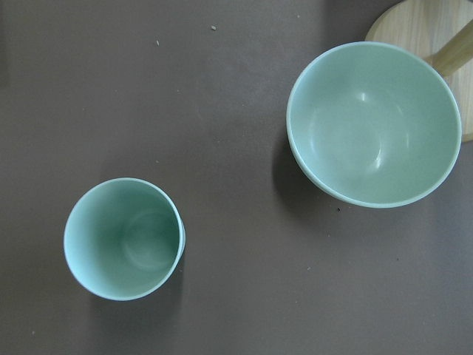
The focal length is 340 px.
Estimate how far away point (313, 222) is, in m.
0.305
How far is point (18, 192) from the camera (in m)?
0.308
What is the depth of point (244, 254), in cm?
29.9
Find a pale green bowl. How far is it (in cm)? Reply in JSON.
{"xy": [373, 122], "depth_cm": 31.4}
